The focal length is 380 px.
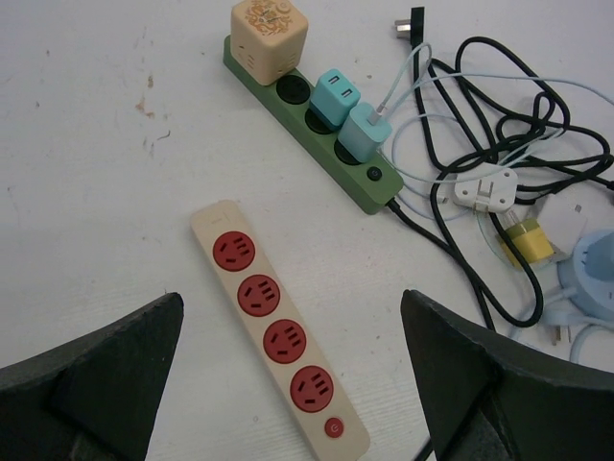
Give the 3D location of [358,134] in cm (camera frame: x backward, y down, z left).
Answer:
(-35.6, -9.4, -4.3)

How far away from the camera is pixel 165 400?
1.013ft

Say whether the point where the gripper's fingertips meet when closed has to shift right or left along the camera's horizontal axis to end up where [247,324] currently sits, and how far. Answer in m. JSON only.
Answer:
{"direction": "left", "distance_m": 0.047}

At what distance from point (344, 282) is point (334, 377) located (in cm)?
9.3

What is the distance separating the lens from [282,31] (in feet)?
1.112

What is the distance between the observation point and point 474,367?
3.32 inches

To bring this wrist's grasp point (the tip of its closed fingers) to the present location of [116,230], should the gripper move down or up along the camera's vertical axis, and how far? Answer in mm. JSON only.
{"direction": "up", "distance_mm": 28}

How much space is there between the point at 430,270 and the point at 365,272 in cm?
7.5

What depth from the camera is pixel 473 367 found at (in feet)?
0.279

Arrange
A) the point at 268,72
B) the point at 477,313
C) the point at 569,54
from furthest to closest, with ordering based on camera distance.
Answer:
the point at 569,54, the point at 477,313, the point at 268,72

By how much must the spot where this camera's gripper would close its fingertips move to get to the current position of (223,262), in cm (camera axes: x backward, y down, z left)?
(-17.3, 0.0, 6.9)

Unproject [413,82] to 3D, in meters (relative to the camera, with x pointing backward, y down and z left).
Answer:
(-0.474, -0.193, -0.127)

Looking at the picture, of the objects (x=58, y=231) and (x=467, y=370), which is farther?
(x=58, y=231)

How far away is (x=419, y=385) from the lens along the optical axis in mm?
126

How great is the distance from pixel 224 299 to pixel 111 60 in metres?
0.280

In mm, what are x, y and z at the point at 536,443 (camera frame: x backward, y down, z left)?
(-63, 36, -38)

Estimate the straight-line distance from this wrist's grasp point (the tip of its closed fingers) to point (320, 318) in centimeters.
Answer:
21.8

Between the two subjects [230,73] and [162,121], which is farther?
[230,73]

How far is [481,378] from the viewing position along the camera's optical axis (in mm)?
81

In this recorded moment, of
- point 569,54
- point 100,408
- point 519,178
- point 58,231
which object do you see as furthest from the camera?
point 569,54

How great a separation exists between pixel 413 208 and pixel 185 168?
0.807 feet

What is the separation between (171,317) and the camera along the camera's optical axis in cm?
13.4

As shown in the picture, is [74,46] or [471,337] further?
[74,46]

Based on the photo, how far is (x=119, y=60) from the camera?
391 millimetres

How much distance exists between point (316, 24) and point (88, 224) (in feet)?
1.161

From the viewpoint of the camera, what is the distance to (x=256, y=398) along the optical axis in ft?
1.063

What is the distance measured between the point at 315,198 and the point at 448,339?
1.000 ft
